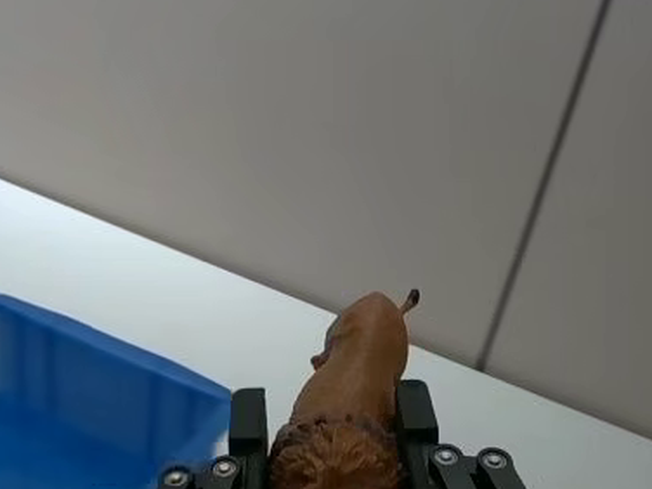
Input: Estimate the distance between the camera and the spot at 411,366. (in cm) Number only.
Output: 55.5
Input: What is the distance between the camera and the brown doll at pixel 349,417 (cm)? Number only.
Output: 15.0
Input: What is the direct line distance between the spot at 61,59 and the spot at 219,247 (cm)? Number only.
Output: 23.4
Input: Estimate, in the real 3D scene, the distance from the spot at 574,292 to the brown doll at pixel 349,417. (in cm) Number only.
Output: 41.6
Input: How far into the scene is the spot at 574,292, counting from the camera (cm)? Number only.
Output: 52.3
Input: How far is the spot at 238,71 from where the picture was taken (cm)? Number only.
Output: 57.2
